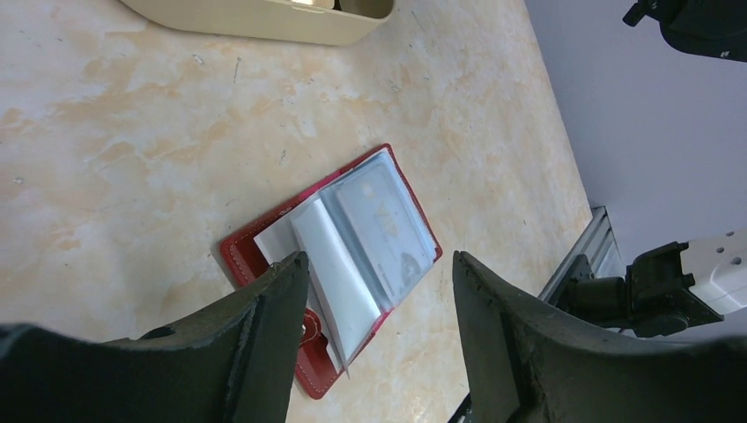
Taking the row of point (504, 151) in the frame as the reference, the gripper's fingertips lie below it.
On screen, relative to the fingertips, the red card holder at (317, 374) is lower.
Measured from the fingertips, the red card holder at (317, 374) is 103 millimeters away.
